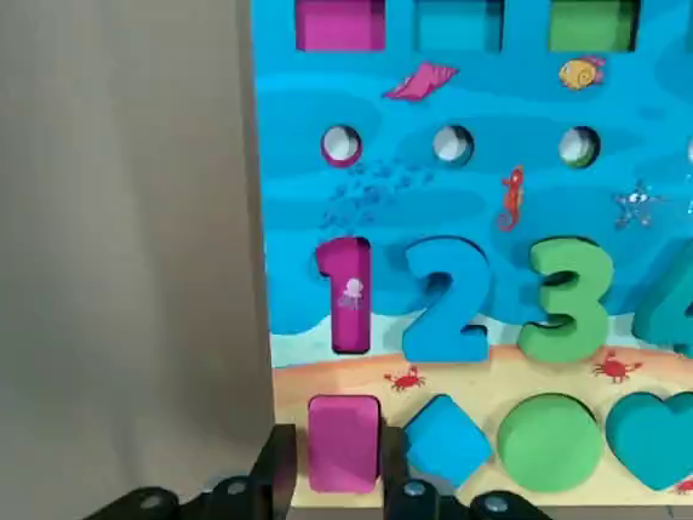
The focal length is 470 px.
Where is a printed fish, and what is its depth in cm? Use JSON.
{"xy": [579, 73], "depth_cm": 13.9}
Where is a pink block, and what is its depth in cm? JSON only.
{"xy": [343, 423], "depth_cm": 15.2}
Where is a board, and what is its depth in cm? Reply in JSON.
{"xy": [507, 184], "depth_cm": 14.7}
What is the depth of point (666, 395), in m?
0.17
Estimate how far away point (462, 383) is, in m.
0.17
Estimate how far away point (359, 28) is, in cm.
13.5
